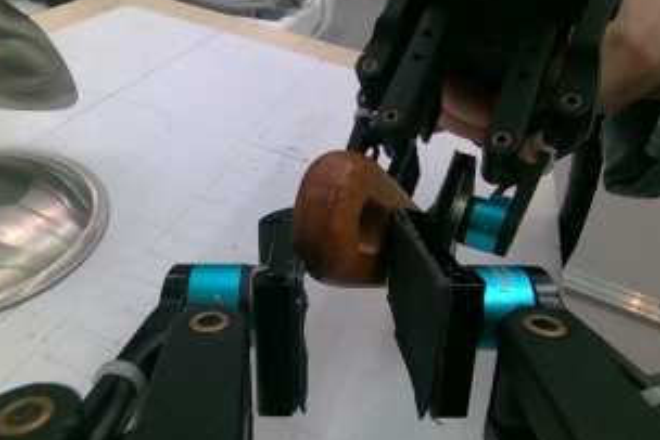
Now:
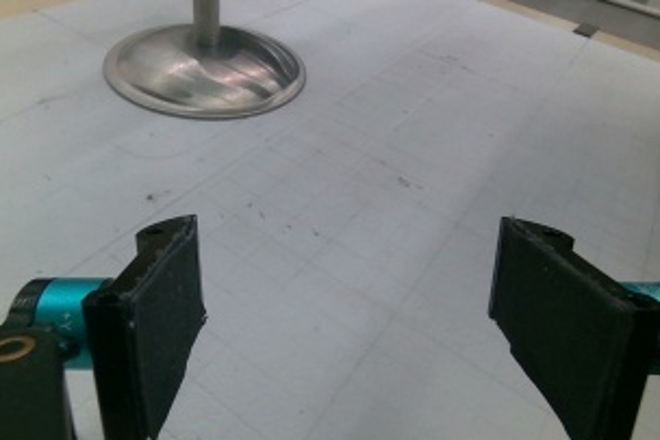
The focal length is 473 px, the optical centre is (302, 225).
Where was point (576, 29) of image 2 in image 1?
hidden
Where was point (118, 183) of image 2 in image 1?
out of view
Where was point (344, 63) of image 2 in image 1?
[160, 182]
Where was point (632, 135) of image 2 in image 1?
hidden
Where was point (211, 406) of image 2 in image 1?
out of view
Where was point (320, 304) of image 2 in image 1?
out of view
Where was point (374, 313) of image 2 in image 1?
out of view
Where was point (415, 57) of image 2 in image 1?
[249, 155]
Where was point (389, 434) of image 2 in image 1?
out of view
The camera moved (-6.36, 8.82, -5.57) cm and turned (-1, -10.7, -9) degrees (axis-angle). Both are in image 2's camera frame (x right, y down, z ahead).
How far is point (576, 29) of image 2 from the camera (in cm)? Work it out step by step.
Match in image 1: hidden, so can't triangulate
Depth by eye ≈ 56.3 cm
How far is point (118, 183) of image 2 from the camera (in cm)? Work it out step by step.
Match in image 1: out of view, so can't triangulate
Depth by eye ≈ 25.4 cm
